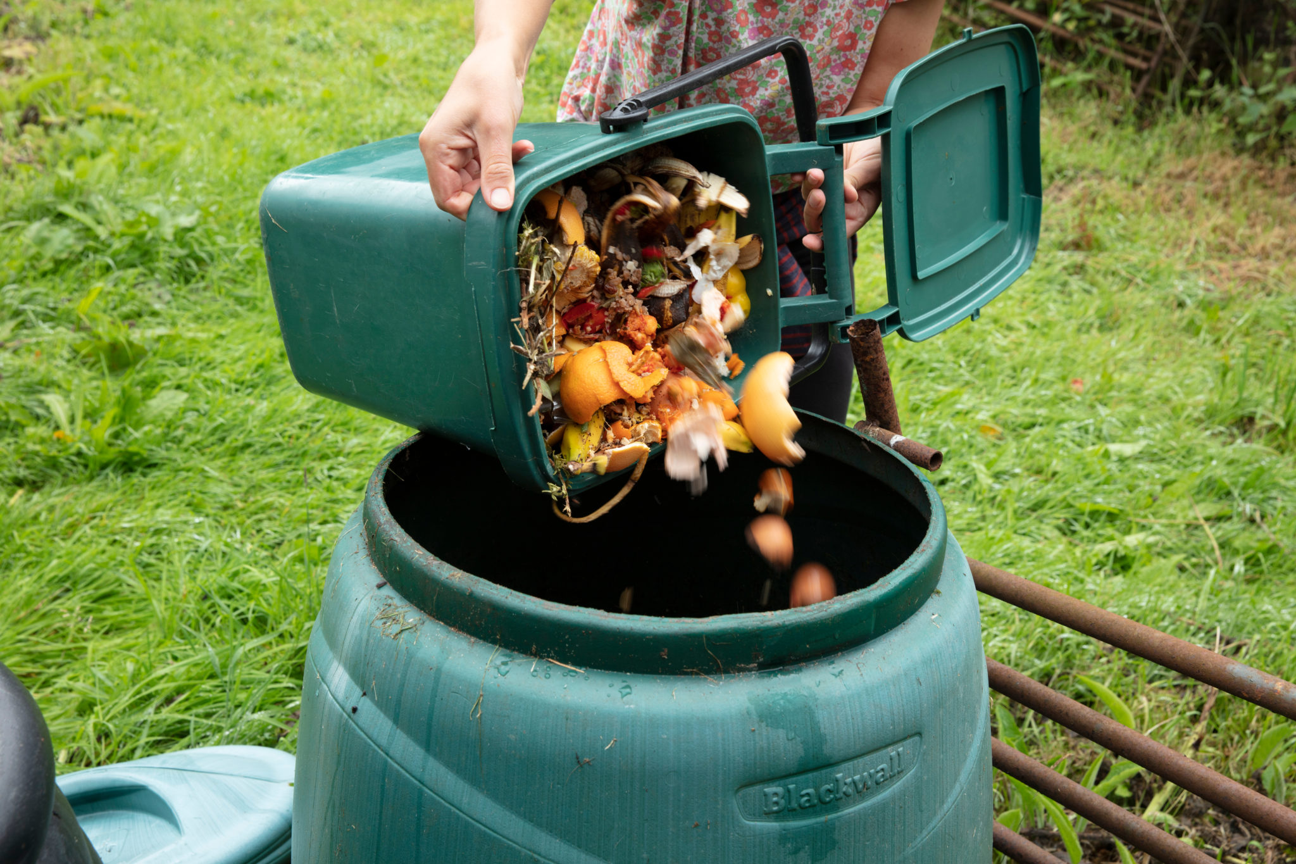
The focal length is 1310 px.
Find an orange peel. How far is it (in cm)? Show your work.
Position in the image: (771, 408)
Endpoints: (764, 356), (781, 463)
Size in pixels = sqrt((781 - 764)^2 + (463 - 356)^2) = 108 px
Physical size: about 10.1 cm
Distance from the camera = focal length * physical size / size in pixels = 1310 * 10.1 / 108 = 122.5 cm
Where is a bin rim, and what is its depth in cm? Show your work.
Position in the image: (667, 635)
Endpoints: (393, 588), (937, 578)
Size in pixels = sqrt((937 - 393)^2 + (588 - 578)^2) = 544 px
Physical size: about 41.8 cm
Distance from the camera = focal length * physical size / size in pixels = 1310 * 41.8 / 544 = 100.7 cm
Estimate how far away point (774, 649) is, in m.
0.99
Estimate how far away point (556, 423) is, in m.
1.18
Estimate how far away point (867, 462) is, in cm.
129.9
